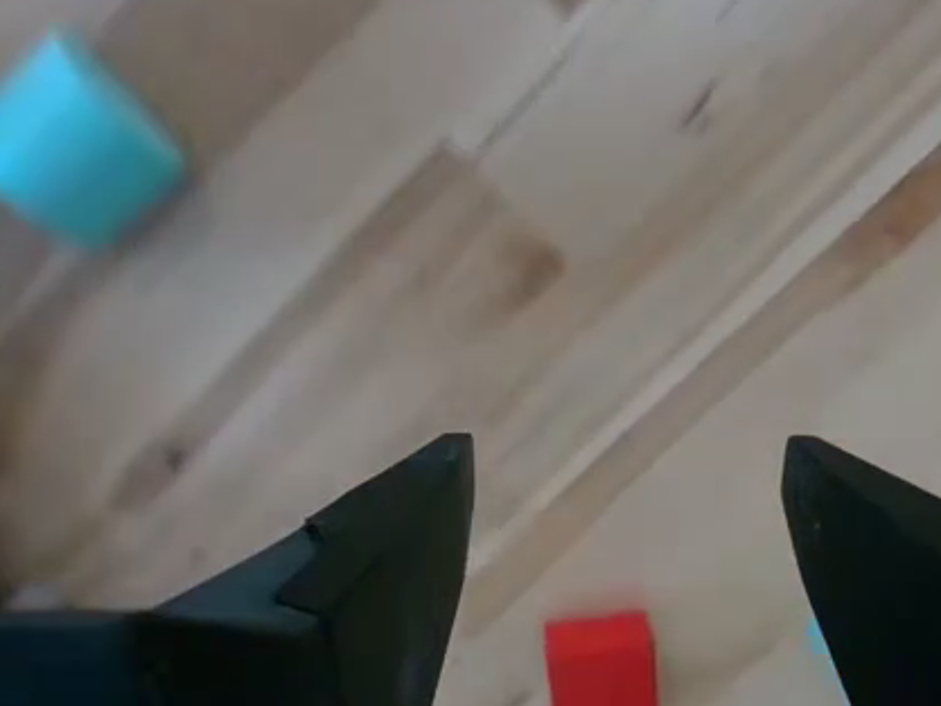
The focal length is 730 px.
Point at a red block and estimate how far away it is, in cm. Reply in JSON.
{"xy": [599, 666], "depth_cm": 21.0}
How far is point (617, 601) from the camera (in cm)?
21.5
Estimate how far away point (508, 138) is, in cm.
17.4
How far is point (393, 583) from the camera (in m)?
0.068
